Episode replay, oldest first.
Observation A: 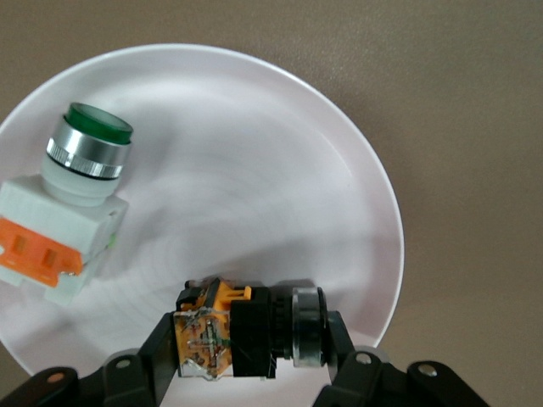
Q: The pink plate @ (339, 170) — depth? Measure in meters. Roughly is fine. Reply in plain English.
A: It's 0.14 metres away.
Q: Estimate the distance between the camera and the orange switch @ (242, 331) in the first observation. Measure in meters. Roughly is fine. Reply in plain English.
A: The camera is 0.14 metres from the orange switch @ (242, 331) in the first observation.
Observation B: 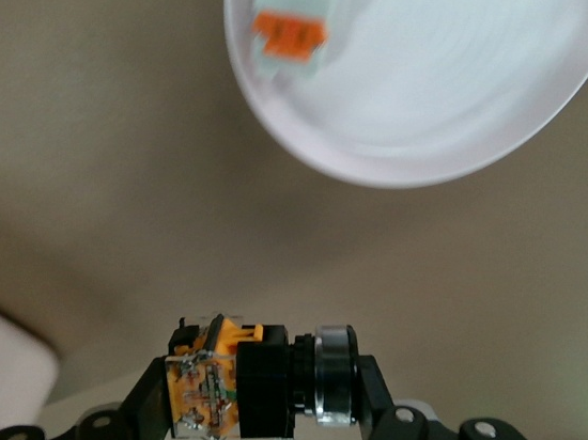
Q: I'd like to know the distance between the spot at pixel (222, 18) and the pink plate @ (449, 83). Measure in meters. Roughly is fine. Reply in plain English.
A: roughly 0.13 metres
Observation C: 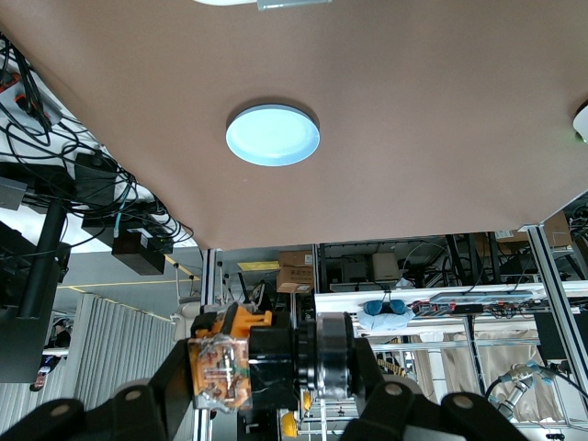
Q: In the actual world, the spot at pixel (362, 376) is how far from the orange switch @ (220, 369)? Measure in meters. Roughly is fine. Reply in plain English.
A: I get 0.05 metres.
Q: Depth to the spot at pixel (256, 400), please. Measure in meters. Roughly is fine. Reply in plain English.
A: It's 0.14 metres away.
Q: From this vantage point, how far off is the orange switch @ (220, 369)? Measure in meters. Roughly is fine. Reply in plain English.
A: Maybe 0.14 metres.
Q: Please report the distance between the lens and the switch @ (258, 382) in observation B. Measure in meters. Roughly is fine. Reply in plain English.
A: I'd say 0.13 metres.
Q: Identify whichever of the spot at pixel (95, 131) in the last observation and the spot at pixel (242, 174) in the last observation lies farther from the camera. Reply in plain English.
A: The spot at pixel (242, 174) in the last observation is further away.
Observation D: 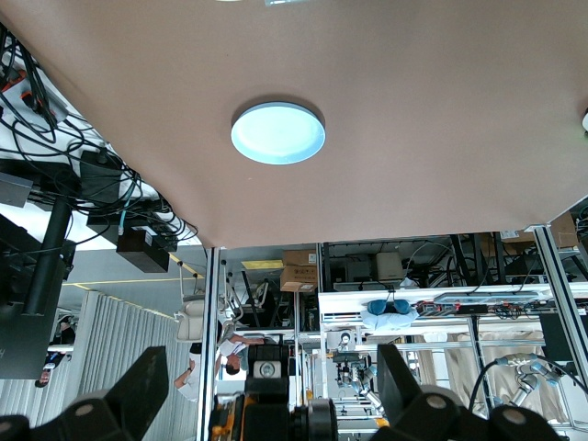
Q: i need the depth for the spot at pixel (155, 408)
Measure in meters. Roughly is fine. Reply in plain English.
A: Depth: 0.14 metres.
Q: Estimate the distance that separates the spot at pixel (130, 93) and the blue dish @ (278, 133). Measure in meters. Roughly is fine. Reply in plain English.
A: It's about 0.28 metres.
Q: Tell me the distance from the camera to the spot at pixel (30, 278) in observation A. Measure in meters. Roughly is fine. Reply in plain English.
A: I'd estimate 0.13 metres.
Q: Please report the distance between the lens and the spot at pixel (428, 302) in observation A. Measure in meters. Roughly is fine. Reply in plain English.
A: It's 0.17 metres away.
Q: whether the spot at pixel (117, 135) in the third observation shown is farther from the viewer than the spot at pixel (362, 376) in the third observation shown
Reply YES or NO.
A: YES
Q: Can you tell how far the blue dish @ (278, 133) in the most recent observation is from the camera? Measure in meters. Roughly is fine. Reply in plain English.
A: Its depth is about 0.72 metres.
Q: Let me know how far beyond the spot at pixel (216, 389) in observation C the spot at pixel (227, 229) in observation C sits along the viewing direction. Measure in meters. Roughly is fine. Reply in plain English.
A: 1.03 metres, approximately.
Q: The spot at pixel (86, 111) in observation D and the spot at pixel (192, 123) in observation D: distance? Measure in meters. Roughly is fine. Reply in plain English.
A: 0.19 metres
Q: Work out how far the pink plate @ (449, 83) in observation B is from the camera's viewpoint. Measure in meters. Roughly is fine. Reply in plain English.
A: Roughly 0.23 metres.
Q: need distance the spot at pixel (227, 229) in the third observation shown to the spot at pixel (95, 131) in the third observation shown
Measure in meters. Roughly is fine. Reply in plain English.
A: It comes to 0.54 metres.
